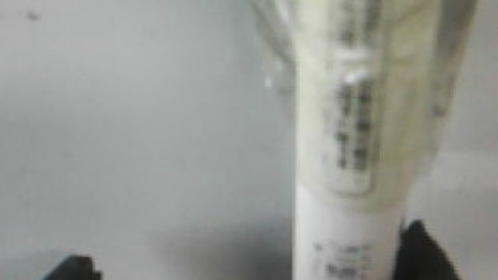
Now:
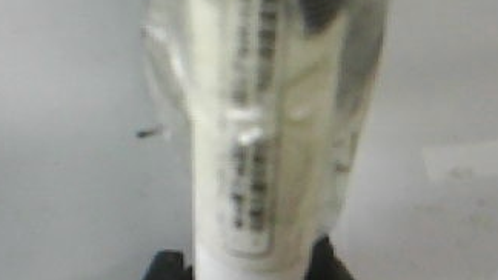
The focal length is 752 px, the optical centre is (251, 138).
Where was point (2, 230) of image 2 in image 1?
[136, 175]
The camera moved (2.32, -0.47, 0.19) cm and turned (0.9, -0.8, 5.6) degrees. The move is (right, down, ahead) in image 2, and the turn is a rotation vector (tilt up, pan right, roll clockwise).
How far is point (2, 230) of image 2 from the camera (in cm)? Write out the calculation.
In image 1: (136, 175)
Lens distortion: small
With the camera's turn undone = (136, 175) rotated by (-0.9, 0.8, -5.6) degrees = (151, 197)
Parallax in x = 151 - 2 = 149 px
Pixels from centre = 151 - 251 = -100 px
Depth = (focal length · move right - pixels from centre · move ahead) / parallax = (752 · 2.32 - (-100) · 0.19) / 149 = (1744.64 - (-19)) / 149 = 1763.64 / 149 = 11.8 cm
